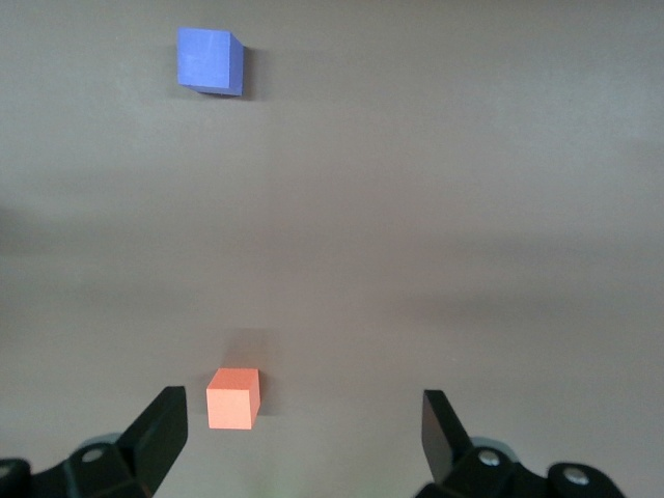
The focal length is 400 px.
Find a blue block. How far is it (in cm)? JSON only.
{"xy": [211, 54], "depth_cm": 45.1}
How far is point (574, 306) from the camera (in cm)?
57.4
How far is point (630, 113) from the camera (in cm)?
51.3
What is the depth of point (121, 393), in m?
0.62
